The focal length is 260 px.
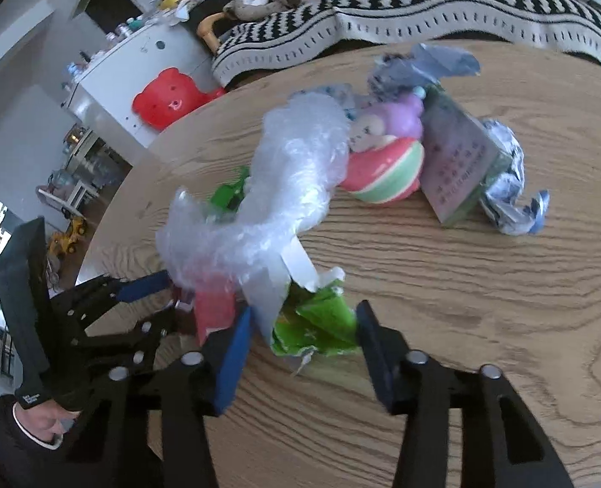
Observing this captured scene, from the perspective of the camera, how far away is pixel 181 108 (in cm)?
107.8

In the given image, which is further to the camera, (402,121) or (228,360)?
(402,121)

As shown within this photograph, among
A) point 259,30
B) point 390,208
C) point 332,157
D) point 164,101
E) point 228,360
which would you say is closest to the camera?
point 228,360

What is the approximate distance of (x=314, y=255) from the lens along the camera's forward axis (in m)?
0.172

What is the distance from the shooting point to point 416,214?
0.151 meters

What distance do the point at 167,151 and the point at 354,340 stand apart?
0.513 m

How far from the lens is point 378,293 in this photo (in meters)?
0.139

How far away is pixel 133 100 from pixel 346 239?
1.427 m

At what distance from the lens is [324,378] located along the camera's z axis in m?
0.129

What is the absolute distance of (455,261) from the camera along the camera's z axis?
0.126m

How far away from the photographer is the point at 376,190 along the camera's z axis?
5.34 inches

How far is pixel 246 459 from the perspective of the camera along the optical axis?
0.391 ft

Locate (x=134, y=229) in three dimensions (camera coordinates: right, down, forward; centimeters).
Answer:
(-26.1, -2.2, 34.9)

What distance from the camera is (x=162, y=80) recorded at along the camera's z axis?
3.250ft

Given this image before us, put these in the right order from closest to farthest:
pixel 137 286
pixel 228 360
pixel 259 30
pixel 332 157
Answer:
pixel 228 360 → pixel 332 157 → pixel 137 286 → pixel 259 30

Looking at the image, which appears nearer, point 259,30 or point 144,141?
point 259,30

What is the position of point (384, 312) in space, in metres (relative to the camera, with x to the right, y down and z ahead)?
(0.046, 0.037, 0.132)

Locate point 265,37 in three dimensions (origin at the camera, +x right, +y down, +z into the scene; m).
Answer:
(-0.132, -0.759, 0.724)

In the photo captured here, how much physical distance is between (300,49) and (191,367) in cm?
97.0

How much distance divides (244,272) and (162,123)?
135.0 cm

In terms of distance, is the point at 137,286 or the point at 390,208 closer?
the point at 390,208

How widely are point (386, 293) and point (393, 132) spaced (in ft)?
0.297

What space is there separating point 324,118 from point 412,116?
5.4cm
